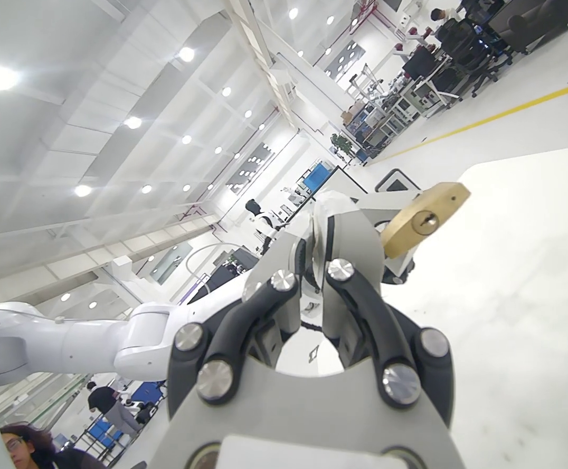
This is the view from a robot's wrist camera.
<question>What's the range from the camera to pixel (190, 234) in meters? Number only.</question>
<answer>6.74</answer>
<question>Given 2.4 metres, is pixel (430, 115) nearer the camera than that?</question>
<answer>Nope</answer>
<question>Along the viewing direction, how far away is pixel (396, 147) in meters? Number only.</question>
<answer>5.52</answer>
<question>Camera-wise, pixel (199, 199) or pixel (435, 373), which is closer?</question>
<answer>pixel (435, 373)</answer>
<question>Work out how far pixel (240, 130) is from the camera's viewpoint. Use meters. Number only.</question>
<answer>6.25</answer>
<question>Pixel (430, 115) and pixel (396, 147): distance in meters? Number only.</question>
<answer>1.00</answer>
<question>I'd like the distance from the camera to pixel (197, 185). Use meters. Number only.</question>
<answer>6.71</answer>
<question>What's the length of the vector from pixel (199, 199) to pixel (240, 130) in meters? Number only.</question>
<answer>2.21</answer>
